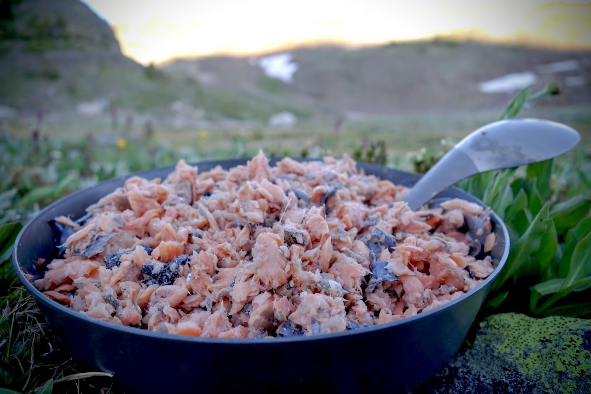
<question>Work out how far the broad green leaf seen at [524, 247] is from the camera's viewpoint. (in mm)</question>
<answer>Roughly 191 millimetres.</answer>
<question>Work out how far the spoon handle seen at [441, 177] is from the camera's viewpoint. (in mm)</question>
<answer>Roughly 211 millimetres.</answer>
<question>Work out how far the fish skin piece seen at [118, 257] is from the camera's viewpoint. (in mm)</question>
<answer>Roughly 162 millimetres.</answer>
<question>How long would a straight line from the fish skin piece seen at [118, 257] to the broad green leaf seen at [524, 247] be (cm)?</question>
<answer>I'd say 16.7 centimetres.</answer>
